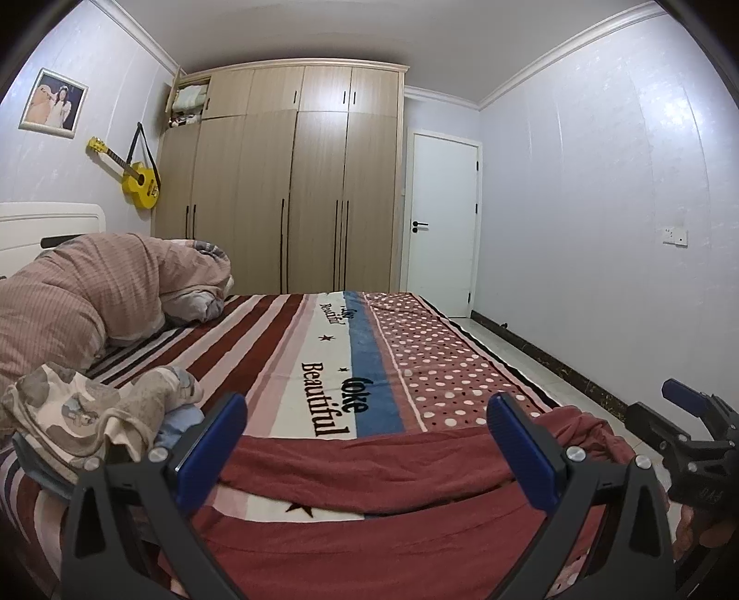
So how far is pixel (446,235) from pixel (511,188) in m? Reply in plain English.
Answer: Measured in 3D, the distance from pixel (446,235) to pixel (511,188) is 0.89 meters.
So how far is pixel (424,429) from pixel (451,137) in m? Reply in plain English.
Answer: Measured in 3D, the distance from pixel (424,429) to pixel (451,137) is 3.10 meters.
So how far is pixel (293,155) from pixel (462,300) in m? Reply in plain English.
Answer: Measured in 3D, the distance from pixel (293,155) to pixel (462,300) is 2.32 meters.
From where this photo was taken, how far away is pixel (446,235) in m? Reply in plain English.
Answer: Pixel (446,235) appears at a camera distance of 2.87 meters.
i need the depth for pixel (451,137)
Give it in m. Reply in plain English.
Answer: From the viewpoint of this photo, pixel (451,137) is 2.57 meters away.
